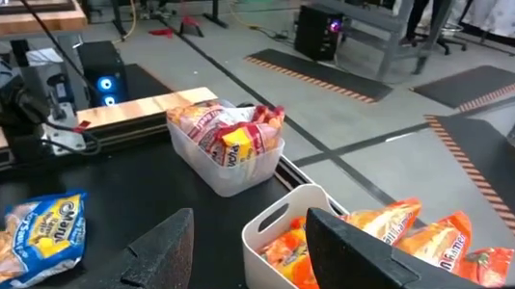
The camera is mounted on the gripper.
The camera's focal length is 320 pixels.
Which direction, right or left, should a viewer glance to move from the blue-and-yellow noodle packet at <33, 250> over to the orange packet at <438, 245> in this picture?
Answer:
Right
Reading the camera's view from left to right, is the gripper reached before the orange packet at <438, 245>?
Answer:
Yes
